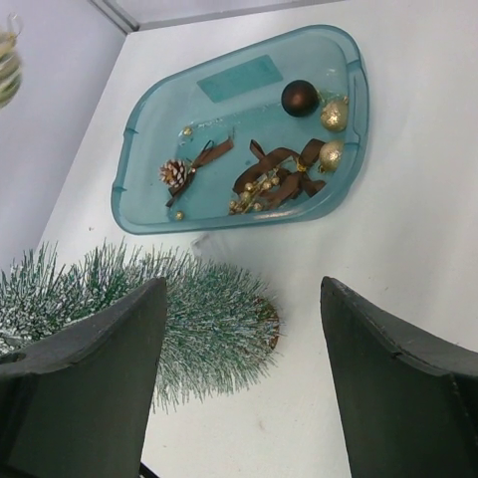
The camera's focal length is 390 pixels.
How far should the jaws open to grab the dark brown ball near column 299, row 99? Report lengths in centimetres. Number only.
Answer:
4.6
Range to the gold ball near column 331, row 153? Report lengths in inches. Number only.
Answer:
18.1
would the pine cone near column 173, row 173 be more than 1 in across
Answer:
yes
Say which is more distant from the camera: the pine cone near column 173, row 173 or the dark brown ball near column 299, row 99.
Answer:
pine cone
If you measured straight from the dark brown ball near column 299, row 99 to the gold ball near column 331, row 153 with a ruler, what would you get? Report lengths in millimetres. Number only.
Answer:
97
